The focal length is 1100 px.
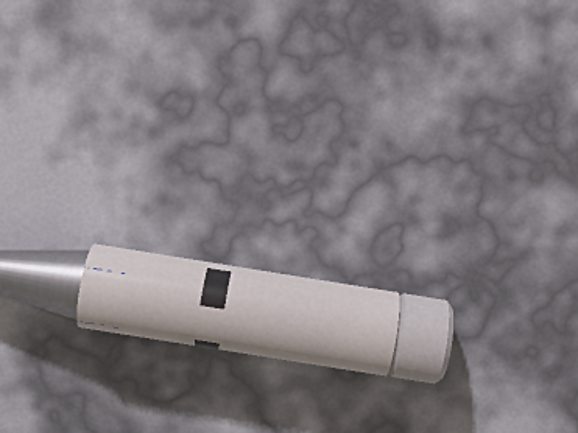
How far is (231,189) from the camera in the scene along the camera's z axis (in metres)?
0.192

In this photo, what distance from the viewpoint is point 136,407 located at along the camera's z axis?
0.660 feet

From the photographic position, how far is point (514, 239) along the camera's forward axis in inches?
7.59

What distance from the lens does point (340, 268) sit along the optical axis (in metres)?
0.195

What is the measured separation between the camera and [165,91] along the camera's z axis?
189 millimetres

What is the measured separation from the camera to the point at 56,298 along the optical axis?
18.4 cm

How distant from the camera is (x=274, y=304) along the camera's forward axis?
0.599 feet

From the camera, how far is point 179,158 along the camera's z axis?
19.1 centimetres
